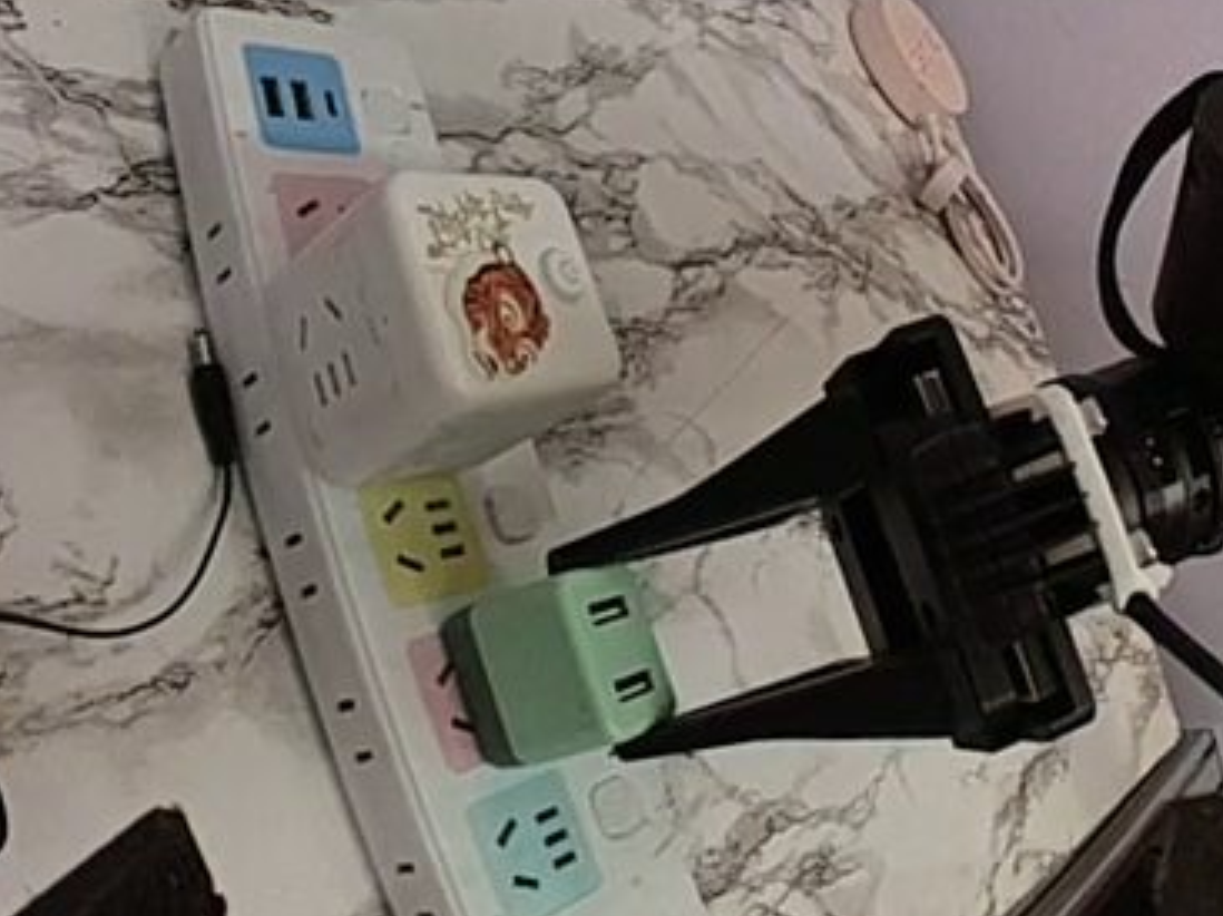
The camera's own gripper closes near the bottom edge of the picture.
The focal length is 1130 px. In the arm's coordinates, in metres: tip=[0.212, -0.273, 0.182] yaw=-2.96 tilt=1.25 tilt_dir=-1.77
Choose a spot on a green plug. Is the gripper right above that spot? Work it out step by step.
Green plug: at (563, 676)
Going straight down, the gripper lands at: (70, 909)
Gap right in the image: about 0.083 m
Gap up in the image: about 0.066 m
Image right, in the arm's axes = (cos(yaw), sin(yaw)) = (cos(-2.96), sin(-2.96)) = (-0.984, -0.181)
Image up, in the arm's axes = (-sin(yaw), cos(yaw)) = (0.181, -0.984)
Move = gap right * image right + gap up * image up = 0.083 * (-0.984, -0.181) + 0.066 * (0.181, -0.984) = (-0.070, -0.080) m
Target = tip + move = (0.212, -0.273) + (-0.070, -0.080) = (0.142, -0.353) m
Distance to move = sqrt((-0.070)^2 + (-0.080)^2) = 0.106 m
Lined up (within 0.02 m)? 0.106 >= 0.02, so no
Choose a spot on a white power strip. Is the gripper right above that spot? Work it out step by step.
White power strip: at (539, 890)
Going straight down, the gripper lands at: (70, 909)
Gap right in the image: about 0.106 m
Gap up in the image: about 0.021 m
Image right, in the arm's axes = (cos(yaw), sin(yaw)) = (cos(-2.96), sin(-2.96)) = (-0.984, -0.181)
Image up, in the arm's axes = (-sin(yaw), cos(yaw)) = (0.181, -0.984)
Move = gap right * image right + gap up * image up = 0.106 * (-0.984, -0.181) + 0.021 * (0.181, -0.984) = (-0.101, -0.040) m
Target = tip + move = (0.212, -0.273) + (-0.101, -0.040) = (0.111, -0.313) m
Distance to move = sqrt((-0.101)^2 + (-0.040)^2) = 0.109 m
Lined up (within 0.02 m)? 0.109 >= 0.02, so no
